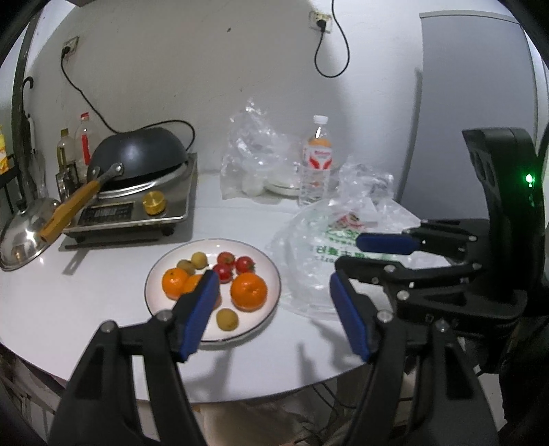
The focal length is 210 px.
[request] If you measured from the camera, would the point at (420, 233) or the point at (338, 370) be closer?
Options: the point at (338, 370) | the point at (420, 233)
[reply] the point at (420, 233)
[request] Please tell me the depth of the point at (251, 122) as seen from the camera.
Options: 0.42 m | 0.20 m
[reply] 0.42 m
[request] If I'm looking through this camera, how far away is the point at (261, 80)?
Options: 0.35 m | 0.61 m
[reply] 0.61 m
